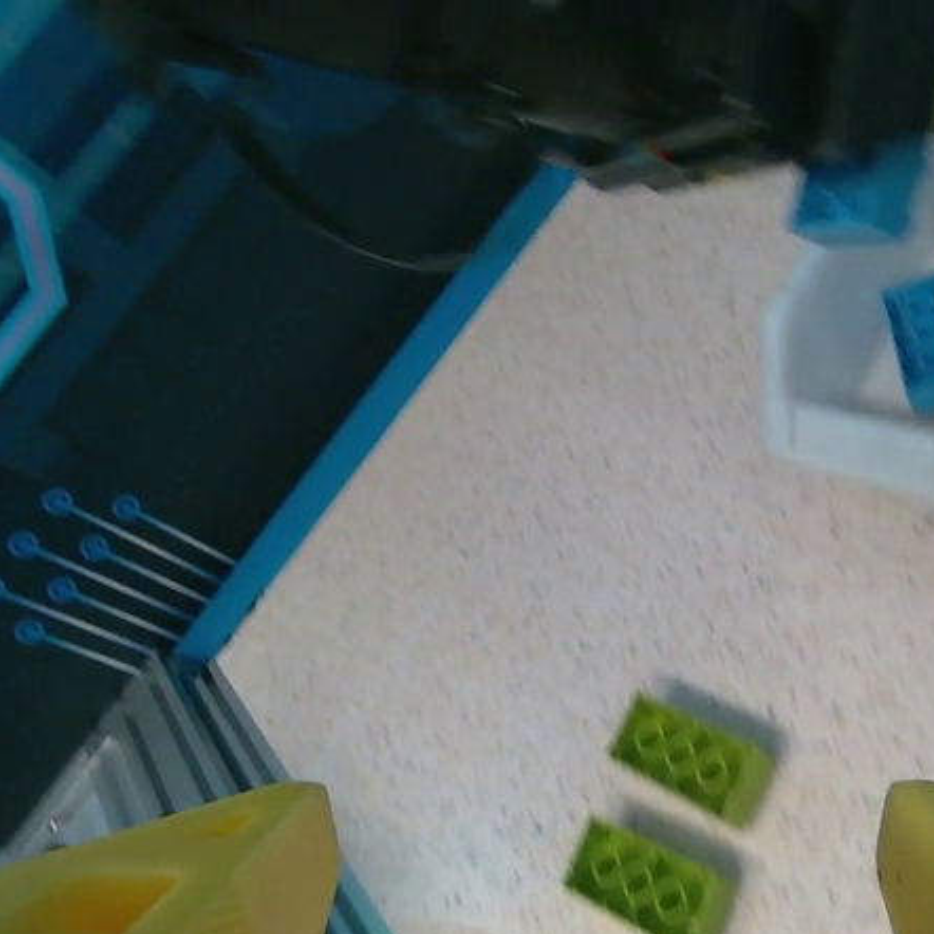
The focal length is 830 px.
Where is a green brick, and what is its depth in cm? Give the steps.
Pixel: (677, 899)
Opposite edges: (578, 852), (723, 925)
Size in the image = √((723 − 578)² + (925 − 852)²) = 162 px
True size ≈ 6.5 cm
Depth = focal length × true size ÷ size in the image = 830 × 6.5 ÷ 162 = 33.3 cm
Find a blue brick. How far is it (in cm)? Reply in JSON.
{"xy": [930, 326], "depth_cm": 36.8}
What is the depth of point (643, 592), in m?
0.415
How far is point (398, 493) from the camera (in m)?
0.572
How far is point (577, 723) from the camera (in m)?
0.399
